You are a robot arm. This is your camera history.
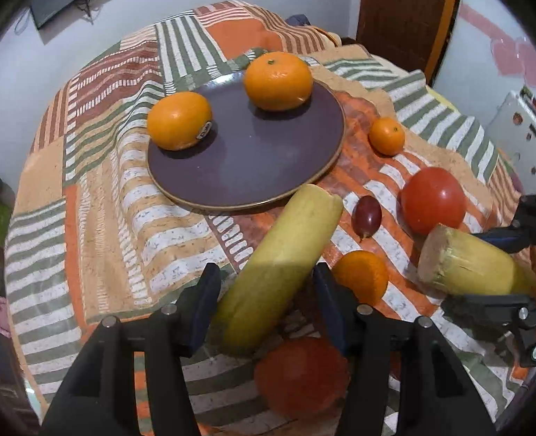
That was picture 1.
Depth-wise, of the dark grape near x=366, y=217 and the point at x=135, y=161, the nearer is the dark grape near x=366, y=217.
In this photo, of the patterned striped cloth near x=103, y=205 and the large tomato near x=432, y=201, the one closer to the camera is the large tomato.
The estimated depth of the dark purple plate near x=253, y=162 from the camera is 17.5 cm.
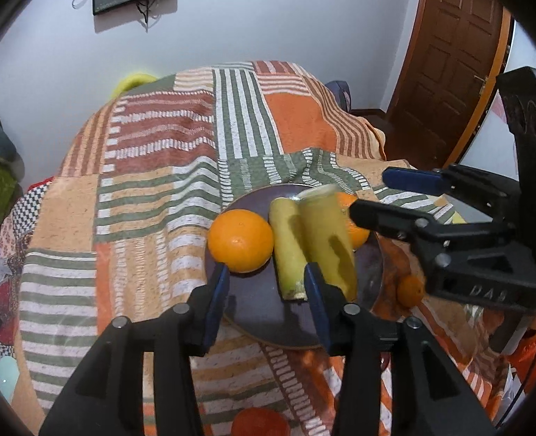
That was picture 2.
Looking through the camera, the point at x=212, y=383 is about 14.1 cm away.
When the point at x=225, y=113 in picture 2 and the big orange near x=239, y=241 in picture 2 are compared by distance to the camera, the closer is the big orange near x=239, y=241 in picture 2.
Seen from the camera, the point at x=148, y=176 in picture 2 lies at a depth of 26.5 cm.
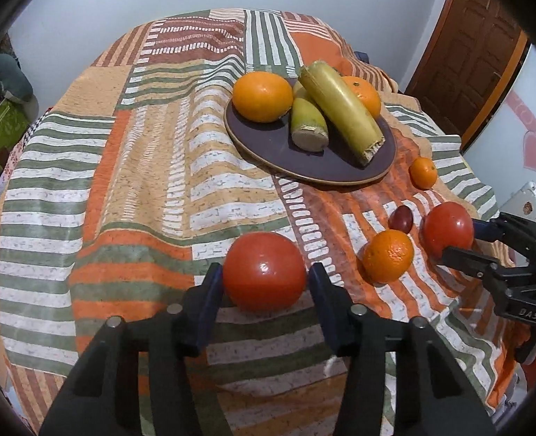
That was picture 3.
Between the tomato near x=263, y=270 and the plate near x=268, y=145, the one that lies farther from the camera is the plate.
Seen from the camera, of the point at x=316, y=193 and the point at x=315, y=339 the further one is the point at x=316, y=193.
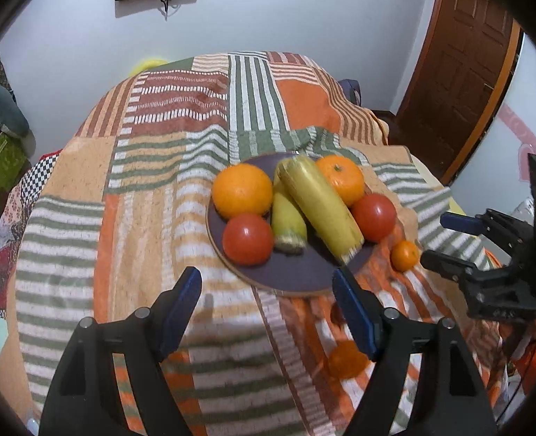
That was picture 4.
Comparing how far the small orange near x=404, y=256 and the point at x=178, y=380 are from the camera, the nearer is the point at x=178, y=380.
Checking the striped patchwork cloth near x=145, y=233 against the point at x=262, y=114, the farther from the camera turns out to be the point at x=262, y=114.
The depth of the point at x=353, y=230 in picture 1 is 13.8 cm.
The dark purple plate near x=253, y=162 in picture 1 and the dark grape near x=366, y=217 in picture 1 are 10.0 cm apart.
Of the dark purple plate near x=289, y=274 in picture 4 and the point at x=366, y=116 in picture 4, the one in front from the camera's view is the dark purple plate near x=289, y=274 in picture 4.
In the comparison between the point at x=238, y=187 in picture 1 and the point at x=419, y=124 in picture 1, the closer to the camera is the point at x=238, y=187 in picture 1.
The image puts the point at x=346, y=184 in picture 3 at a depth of 16.5 cm.
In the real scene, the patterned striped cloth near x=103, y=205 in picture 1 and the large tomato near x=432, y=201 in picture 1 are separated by 29.2 cm, point to point.
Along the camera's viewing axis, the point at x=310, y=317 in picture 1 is 11.6 cm out.
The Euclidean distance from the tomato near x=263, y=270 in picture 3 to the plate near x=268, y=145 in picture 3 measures 12.7 cm.
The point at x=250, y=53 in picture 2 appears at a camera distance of 94.7 cm.
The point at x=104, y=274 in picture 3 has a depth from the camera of 10.5 cm.
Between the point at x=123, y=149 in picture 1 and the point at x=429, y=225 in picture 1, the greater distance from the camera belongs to the point at x=123, y=149 in picture 1.
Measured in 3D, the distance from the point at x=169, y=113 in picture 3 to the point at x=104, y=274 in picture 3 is 19.8 cm.
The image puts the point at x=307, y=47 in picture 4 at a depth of 102.8 cm.
